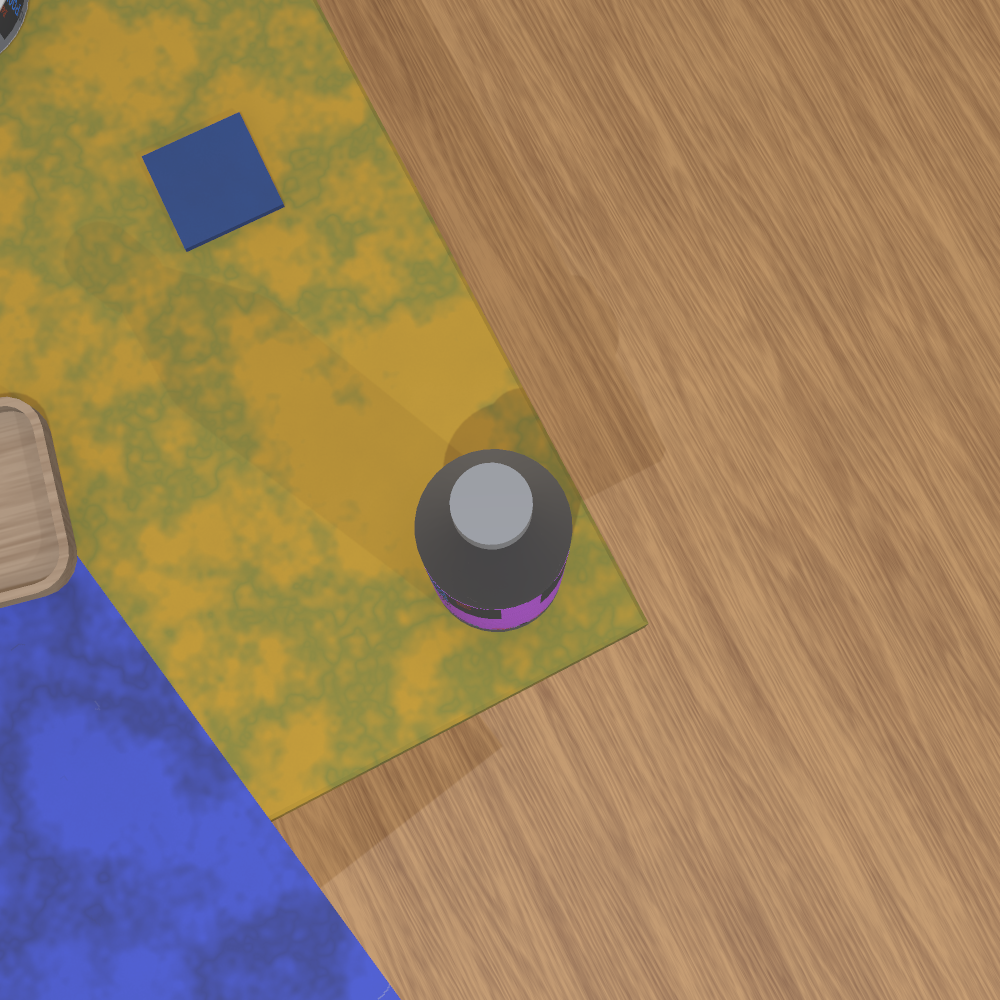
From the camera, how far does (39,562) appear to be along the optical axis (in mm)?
757

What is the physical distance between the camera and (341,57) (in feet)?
2.626

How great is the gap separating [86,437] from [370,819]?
82.6 centimetres

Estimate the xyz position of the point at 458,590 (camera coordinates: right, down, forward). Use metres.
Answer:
(-0.016, 0.035, 0.621)

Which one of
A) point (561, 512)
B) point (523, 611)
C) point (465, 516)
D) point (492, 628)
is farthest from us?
point (492, 628)

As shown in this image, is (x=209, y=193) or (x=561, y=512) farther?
(x=209, y=193)

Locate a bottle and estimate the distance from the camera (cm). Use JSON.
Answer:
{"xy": [494, 538], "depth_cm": 57.0}

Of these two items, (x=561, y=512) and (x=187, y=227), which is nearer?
(x=561, y=512)

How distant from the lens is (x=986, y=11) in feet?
5.405

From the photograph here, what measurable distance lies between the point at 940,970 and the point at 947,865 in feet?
0.318

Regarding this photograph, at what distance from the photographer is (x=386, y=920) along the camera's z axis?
1.505 m

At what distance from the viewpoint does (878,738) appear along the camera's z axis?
1.528 m

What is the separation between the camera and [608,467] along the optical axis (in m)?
1.573

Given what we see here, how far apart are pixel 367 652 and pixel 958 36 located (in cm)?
117.7

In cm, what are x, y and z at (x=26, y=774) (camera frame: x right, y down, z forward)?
(-22.2, 12.8, 74.4)

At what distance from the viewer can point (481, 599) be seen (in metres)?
0.621

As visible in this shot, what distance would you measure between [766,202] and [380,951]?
83.1 cm

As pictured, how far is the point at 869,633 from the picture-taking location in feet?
5.067
